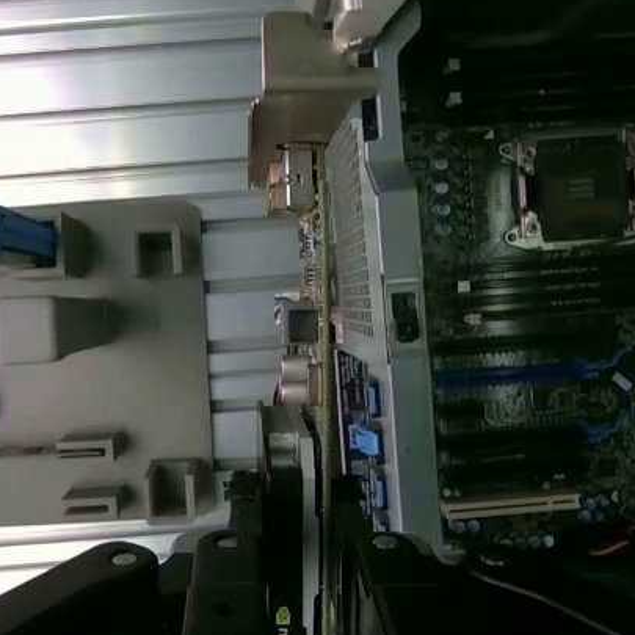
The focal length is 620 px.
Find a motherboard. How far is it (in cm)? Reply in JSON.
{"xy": [595, 325], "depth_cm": 39.5}
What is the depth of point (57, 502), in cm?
40.6
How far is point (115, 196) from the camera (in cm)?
40.9
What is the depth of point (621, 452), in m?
0.398
